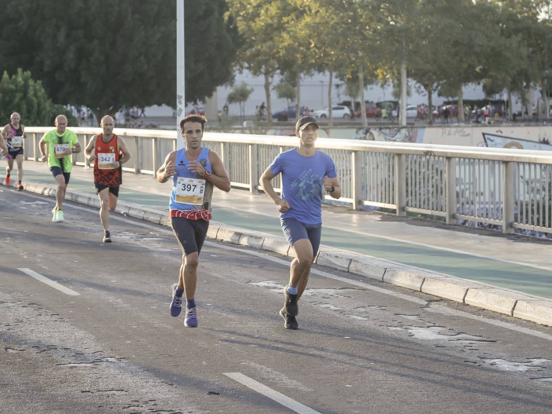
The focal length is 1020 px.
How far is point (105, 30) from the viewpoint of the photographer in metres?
52.0

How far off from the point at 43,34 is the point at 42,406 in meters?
47.0

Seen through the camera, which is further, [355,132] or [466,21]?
[466,21]

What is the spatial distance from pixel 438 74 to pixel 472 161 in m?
57.1

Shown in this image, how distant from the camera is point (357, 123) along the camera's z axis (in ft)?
256

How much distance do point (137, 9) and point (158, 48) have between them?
2416mm

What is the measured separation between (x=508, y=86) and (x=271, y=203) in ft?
202

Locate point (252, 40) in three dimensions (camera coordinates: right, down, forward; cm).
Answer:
(-168, -1185, 7281)

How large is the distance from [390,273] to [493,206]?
3739 mm

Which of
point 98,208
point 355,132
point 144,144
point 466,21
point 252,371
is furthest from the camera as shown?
point 466,21

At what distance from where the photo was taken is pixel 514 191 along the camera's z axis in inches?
551

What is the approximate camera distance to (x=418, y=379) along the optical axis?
22.9 ft

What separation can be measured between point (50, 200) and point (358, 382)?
49.9 ft

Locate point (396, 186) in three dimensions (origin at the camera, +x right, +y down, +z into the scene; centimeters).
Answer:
(192, -32, 1628)

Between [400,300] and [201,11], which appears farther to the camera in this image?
[201,11]

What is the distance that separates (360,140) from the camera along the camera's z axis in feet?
56.7

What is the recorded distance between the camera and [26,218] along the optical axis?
17.5 m

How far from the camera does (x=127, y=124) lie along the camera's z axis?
69982 mm

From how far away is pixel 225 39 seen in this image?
187ft

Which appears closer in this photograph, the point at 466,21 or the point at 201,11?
the point at 201,11

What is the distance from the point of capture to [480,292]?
9.71 metres

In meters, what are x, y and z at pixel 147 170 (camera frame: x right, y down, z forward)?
(-3.20, -0.90, 25.59)

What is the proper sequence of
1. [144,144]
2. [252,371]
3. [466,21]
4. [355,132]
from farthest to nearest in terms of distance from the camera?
[466,21], [355,132], [144,144], [252,371]
